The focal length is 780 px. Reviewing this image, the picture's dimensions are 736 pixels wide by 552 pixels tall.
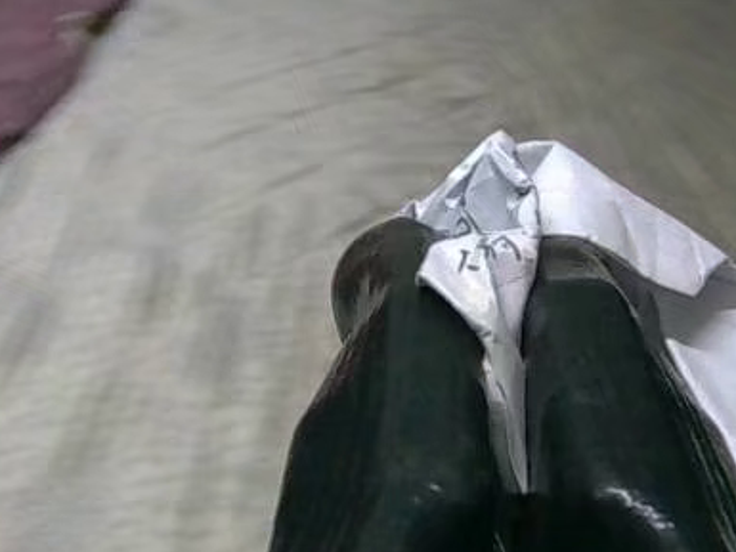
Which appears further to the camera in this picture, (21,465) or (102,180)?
(102,180)

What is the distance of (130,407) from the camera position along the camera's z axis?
535 millimetres

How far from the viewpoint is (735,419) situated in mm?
100

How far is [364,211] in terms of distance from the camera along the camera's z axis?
0.728 m

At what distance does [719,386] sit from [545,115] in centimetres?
84.7

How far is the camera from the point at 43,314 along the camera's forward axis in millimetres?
593

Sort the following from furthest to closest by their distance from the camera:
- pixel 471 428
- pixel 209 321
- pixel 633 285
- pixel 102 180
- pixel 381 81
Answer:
pixel 381 81
pixel 102 180
pixel 209 321
pixel 633 285
pixel 471 428

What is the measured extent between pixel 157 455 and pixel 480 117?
54.8 centimetres

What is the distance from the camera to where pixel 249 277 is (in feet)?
2.101

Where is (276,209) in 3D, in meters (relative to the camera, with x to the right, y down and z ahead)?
(-0.084, -0.061, 0.718)

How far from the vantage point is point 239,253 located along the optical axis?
66.5 centimetres

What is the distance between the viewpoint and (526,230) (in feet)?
0.291

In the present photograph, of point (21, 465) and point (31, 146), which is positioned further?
point (31, 146)

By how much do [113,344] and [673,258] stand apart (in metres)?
0.520

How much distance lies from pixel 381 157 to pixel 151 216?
0.793ft

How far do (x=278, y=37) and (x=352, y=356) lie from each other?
3.250ft

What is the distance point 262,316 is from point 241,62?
439 millimetres

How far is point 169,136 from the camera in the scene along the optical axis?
2.616 ft

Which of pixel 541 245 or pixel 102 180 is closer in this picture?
pixel 541 245

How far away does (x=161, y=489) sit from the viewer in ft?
1.605

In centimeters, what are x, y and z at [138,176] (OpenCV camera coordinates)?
(-21.4, -9.3, 73.6)

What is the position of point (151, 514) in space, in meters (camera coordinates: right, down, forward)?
(-0.126, 0.139, 0.477)

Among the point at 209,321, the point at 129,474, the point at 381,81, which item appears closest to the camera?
the point at 129,474
